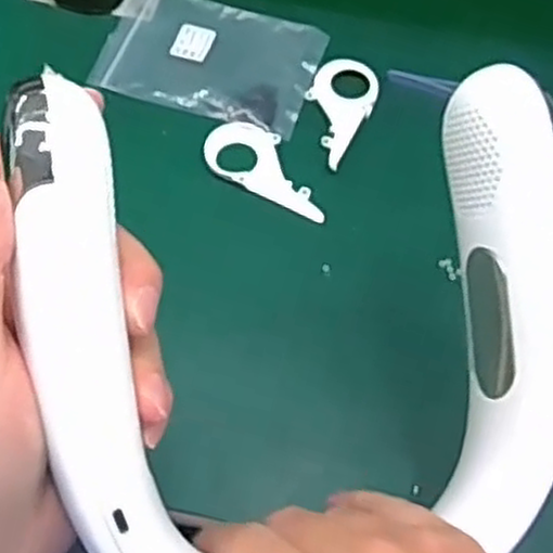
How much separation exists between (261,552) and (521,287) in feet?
0.451

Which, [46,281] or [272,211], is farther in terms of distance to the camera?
[272,211]

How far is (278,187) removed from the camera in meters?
0.538

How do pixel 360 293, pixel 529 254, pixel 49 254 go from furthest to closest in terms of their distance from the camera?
pixel 360 293, pixel 529 254, pixel 49 254

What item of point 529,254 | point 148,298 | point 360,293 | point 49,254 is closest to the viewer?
point 49,254

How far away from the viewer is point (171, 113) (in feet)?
1.863

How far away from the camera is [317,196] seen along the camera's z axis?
53.6 cm

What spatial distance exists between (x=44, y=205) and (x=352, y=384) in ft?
0.942

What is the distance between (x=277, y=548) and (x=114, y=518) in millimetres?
61

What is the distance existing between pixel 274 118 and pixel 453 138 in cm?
25.6

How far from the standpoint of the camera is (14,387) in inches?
8.94

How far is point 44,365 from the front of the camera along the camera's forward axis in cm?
23.5

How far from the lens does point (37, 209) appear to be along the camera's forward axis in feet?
0.739

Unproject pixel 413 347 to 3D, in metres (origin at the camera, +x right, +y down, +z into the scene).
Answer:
(0.081, 0.042, 0.477)

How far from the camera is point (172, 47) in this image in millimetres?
593

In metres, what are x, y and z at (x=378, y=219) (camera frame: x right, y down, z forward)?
(0.066, -0.037, 0.524)

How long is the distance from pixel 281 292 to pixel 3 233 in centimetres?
29.1

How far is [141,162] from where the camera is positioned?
0.536 metres

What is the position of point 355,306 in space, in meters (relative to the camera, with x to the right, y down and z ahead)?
(0.048, 0.018, 0.497)

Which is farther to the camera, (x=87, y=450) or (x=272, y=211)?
(x=272, y=211)

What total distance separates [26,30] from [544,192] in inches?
17.44

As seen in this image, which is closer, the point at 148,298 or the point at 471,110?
the point at 148,298

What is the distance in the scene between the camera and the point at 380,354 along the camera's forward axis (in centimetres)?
48.1
